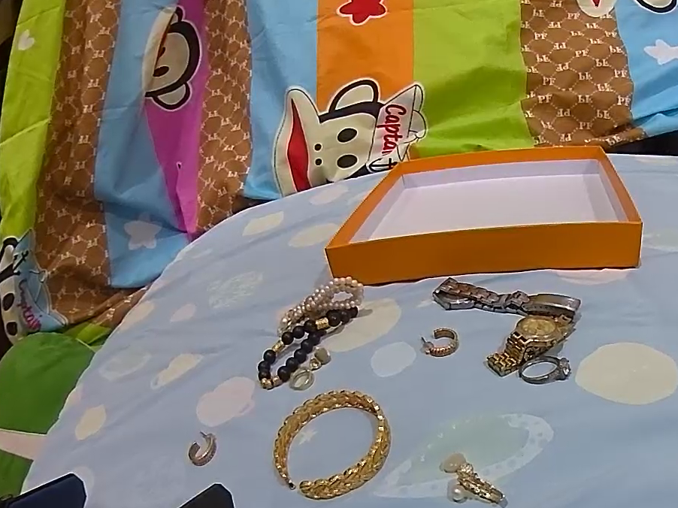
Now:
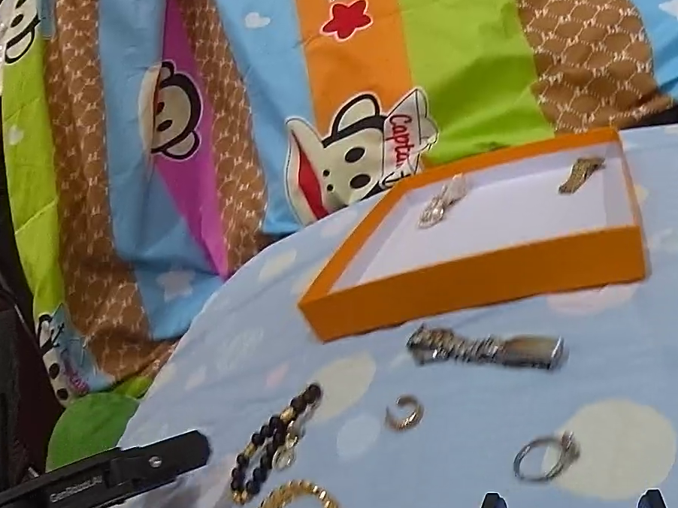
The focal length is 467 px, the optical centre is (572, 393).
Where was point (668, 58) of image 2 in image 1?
[645, 96]
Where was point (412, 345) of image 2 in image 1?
[439, 293]
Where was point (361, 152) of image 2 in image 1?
[353, 133]
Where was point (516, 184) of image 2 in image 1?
[507, 183]
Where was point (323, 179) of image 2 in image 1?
[313, 153]
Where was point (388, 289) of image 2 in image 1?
[418, 244]
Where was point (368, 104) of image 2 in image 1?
[368, 90]
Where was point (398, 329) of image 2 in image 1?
[416, 283]
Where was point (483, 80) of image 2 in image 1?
[478, 87]
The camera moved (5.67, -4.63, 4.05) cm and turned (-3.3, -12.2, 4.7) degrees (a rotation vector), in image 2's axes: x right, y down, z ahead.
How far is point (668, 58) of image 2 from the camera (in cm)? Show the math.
In image 1: (645, 96)
Lens distortion: too large to triangulate
Estimated depth ≈ 42.2 cm
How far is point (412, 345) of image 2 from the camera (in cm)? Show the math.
In image 1: (439, 293)
Lens distortion: too large to triangulate
Estimated depth ≈ 23.5 cm
